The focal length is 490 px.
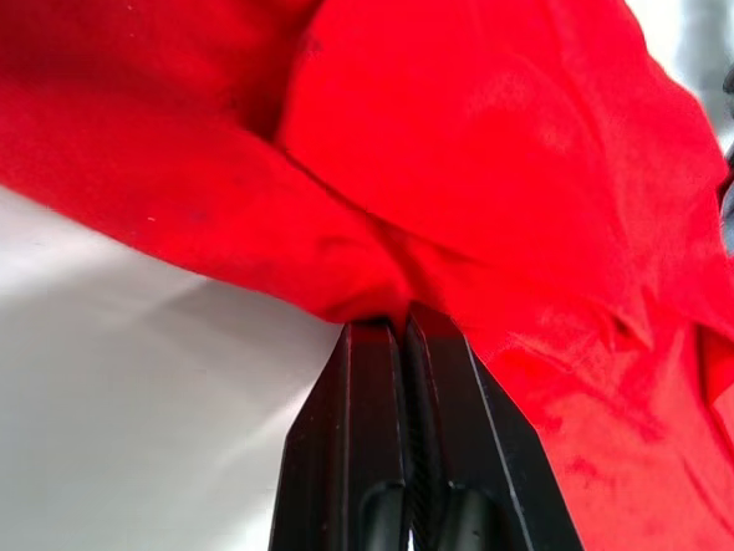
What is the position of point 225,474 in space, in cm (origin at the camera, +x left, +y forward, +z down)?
(2.7, 9.4, 3.8)

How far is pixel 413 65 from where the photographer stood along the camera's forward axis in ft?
0.311

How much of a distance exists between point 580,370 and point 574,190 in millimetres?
48

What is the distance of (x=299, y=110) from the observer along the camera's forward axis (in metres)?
0.085

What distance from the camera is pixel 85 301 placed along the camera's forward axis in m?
0.081

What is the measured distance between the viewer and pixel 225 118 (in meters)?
0.082

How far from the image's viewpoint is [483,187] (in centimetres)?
10.5

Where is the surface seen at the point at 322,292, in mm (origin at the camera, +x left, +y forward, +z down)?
(8, 85, 3)

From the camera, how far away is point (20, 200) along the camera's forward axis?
7.2 centimetres

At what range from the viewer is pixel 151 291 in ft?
0.265

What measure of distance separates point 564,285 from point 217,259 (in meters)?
0.079

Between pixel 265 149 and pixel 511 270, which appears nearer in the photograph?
pixel 265 149

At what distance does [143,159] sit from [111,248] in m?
0.015

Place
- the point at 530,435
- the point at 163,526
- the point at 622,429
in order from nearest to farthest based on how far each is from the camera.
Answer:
1. the point at 530,435
2. the point at 163,526
3. the point at 622,429

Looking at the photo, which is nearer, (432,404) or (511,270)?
(432,404)

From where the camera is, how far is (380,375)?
69 millimetres

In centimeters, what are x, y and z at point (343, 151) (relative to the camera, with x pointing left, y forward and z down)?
(0.4, 8.7, -2.2)

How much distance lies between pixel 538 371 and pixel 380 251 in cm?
5.7

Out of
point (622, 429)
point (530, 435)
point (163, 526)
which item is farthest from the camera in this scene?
point (622, 429)

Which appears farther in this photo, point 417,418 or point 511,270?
point 511,270

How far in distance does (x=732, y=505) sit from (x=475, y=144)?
207mm

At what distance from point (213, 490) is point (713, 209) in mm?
191

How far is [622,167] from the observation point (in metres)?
0.146
